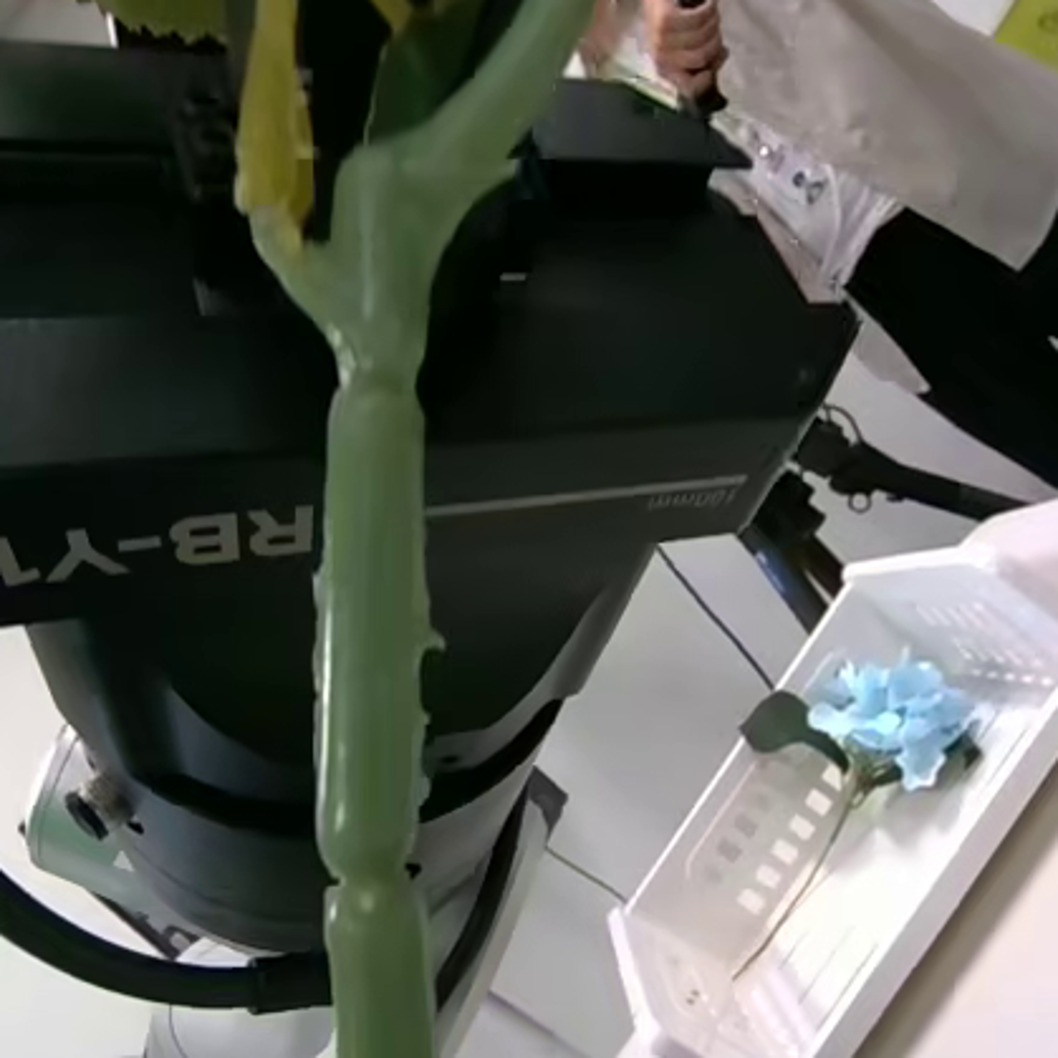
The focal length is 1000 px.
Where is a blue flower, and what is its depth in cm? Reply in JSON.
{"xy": [912, 720], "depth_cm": 67.0}
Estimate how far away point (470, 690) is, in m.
0.135
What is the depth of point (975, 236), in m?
1.432
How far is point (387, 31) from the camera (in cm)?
7.3
